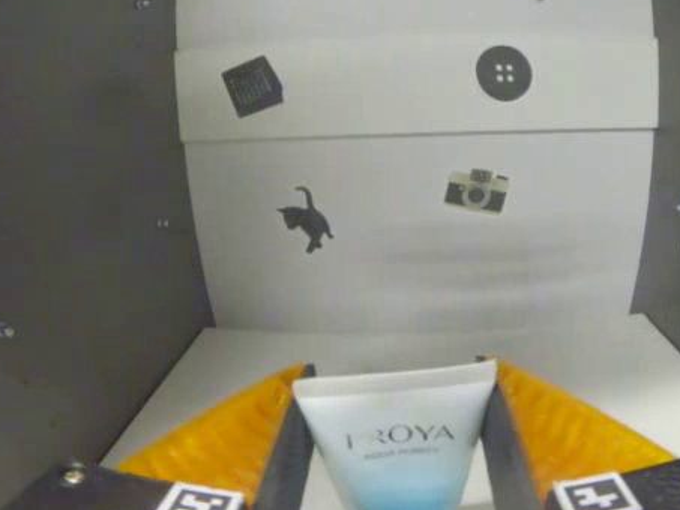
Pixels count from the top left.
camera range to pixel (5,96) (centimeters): 16.6
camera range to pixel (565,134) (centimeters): 31.2
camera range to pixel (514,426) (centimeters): 10.8
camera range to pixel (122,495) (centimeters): 7.6
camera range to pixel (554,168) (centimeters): 32.3
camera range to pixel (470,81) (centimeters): 30.6
